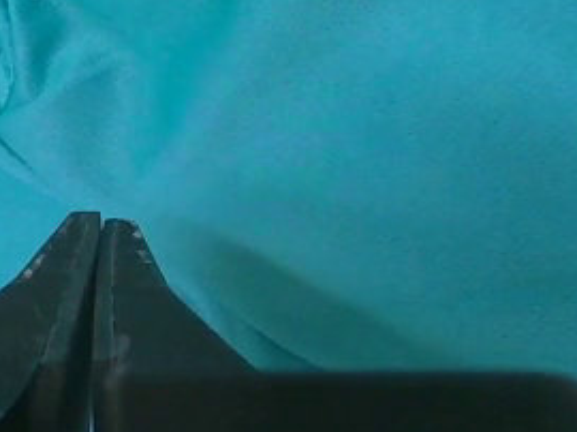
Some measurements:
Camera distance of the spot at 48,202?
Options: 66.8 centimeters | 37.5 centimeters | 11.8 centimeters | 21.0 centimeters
21.0 centimeters

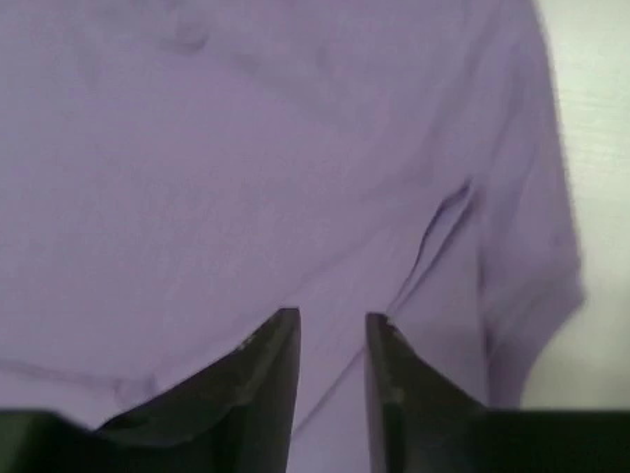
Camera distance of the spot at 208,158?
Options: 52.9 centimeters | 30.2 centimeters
30.2 centimeters

